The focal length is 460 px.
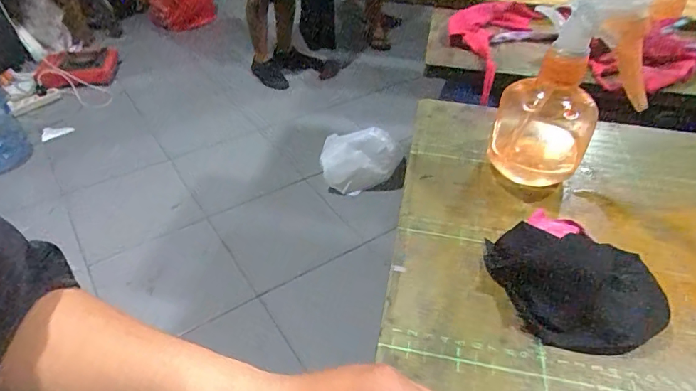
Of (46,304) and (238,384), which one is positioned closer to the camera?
(238,384)

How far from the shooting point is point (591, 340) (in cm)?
29.4

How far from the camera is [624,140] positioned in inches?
18.77

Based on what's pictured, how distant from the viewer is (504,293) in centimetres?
31.6

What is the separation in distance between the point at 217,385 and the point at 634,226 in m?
0.341

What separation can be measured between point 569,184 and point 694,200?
0.113 m

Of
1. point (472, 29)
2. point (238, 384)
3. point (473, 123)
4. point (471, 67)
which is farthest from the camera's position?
point (472, 29)

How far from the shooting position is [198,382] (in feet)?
0.735

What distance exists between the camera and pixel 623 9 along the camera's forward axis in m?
0.317

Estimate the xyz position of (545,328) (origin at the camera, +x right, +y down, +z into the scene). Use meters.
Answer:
(0.127, 0.086, 0.298)

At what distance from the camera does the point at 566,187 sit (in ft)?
1.316

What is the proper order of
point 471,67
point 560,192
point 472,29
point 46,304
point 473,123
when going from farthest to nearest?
1. point 472,29
2. point 471,67
3. point 473,123
4. point 560,192
5. point 46,304

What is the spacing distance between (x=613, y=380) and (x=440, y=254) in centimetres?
13.1

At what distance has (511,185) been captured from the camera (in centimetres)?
40.6

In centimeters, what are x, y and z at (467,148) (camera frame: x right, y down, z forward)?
(11.4, -4.5, 44.2)

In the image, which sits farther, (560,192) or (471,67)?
(471,67)

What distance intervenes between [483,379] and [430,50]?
1.680 feet

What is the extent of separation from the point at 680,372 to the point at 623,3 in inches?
9.55

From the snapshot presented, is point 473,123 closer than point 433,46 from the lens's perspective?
Yes

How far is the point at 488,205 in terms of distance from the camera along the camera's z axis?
0.386 metres

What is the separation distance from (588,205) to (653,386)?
161 millimetres

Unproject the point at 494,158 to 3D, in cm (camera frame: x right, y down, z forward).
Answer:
(13.1, -3.3, 41.2)

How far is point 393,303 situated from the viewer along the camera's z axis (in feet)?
1.012
